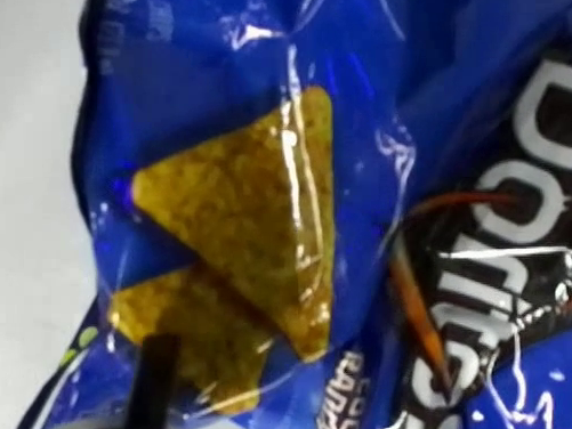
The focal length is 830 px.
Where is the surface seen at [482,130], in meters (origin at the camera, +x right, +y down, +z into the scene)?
(0.035, -0.015, 0.154)

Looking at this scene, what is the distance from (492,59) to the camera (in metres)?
0.149

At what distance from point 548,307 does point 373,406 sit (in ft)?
0.127

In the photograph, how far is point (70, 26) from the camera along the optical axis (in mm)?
189

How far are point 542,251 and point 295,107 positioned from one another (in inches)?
2.10

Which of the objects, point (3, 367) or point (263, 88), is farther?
point (3, 367)

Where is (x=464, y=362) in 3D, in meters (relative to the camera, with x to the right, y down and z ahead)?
(0.035, 0.030, 0.166)

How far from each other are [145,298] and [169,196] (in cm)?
2.0

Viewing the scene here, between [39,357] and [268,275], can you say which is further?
[39,357]

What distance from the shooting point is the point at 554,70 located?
15.1cm

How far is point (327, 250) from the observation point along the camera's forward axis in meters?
0.158

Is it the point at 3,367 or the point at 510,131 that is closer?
the point at 510,131

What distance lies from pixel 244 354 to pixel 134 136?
0.157 feet

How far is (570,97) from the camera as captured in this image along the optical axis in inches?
5.98

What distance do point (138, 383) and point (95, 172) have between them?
4.8 cm

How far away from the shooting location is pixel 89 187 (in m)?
0.165

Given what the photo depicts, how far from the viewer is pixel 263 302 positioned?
6.31 inches

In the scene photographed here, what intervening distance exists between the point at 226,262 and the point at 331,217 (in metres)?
0.022

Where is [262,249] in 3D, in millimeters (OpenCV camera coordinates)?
(-5, 7, 159)

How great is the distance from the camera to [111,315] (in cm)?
16.4

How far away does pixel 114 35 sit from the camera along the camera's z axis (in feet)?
0.529
